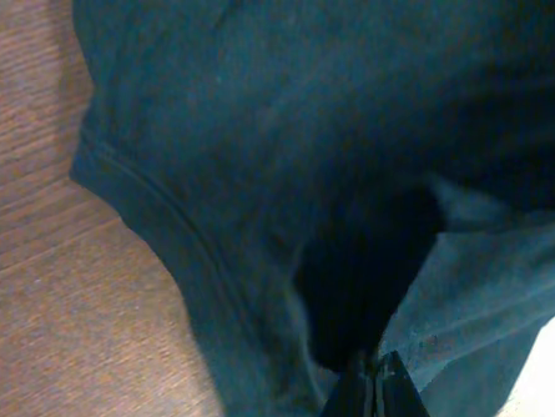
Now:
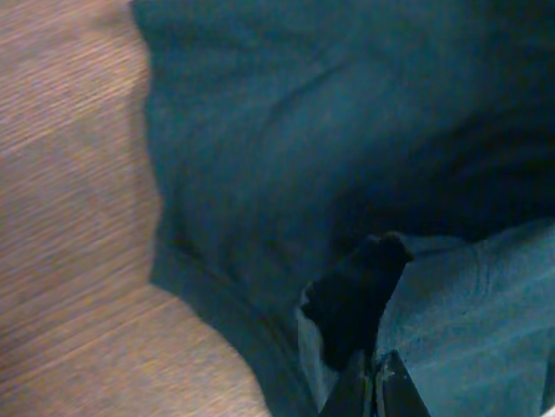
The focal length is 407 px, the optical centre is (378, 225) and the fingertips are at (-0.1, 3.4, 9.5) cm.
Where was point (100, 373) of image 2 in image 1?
[30, 299]
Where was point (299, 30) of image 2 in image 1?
out of view
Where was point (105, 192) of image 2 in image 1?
[31, 89]
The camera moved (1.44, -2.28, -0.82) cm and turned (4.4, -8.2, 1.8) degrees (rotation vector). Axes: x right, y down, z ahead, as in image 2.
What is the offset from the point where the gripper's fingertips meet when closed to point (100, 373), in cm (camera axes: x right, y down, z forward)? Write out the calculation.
Same point in image 1: (30, 299)
Lens distortion: small
Corrected for the turn = (30, 299) rotated by (-4.4, 8.2, -1.8) degrees = (118, 332)
Parallax in y = 332 − 373 = -41 px
Pixels from centre = 332 − 225 = 107 px
Depth = (focal length × move down − pixels from centre × move ahead) ÷ parallax = (407 × (-2.28) − 107 × (-0.82)) ÷ (-41) = (-927.96 − (-87.74)) ÷ (-41) = -840.22 ÷ (-41) = 20.5 cm
Right of the camera ≈ -14.2 cm
Down from the camera ≈ 7.6 cm
From the fingertips = (right, down, depth) − fingertips = (-14.2, 7.6, 20.5) − (-0.1, 3.4, 9.5) = (-14.1, 4.2, 11.0) cm
Is that point where the fingertips would close? no
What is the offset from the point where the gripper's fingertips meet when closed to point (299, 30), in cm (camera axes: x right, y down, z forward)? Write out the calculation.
Same point in image 1: out of view, so can't triangulate
Estimated depth ≈ 20.2 cm
Right of the camera = (x − centre x) × depth ÷ focal length = (299 − 378) × 20.2 ÷ 407 = -3.9 cm
Down from the camera = (y − centre y) × depth ÷ focal length = (30 − 225) × 20.2 ÷ 407 = -9.7 cm
From the fingertips = (right, down, depth) − fingertips = (-3.9, -9.7, 20.2) − (-0.1, 3.4, 9.5) = (-3.8, -13.1, 10.7) cm
Is that point where the fingertips would close? no
